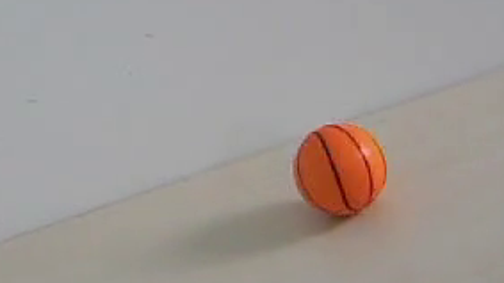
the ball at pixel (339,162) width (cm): 5.9
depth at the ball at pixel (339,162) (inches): 21.8
